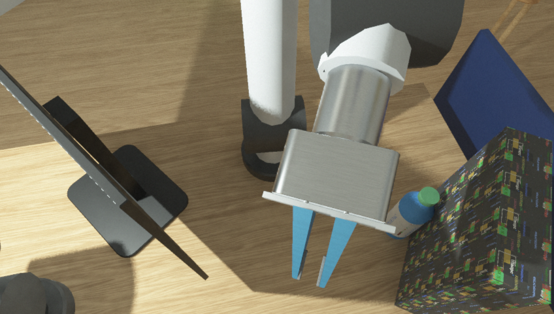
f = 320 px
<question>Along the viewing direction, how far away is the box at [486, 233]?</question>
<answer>36.6 centimeters</answer>
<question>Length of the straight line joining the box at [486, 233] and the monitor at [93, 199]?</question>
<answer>68.8 centimeters</answer>
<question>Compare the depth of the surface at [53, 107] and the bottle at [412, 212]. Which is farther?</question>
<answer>the bottle at [412, 212]</answer>
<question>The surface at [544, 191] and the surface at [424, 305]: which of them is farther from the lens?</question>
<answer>the surface at [424, 305]</answer>
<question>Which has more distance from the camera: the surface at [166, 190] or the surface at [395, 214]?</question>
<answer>the surface at [166, 190]</answer>
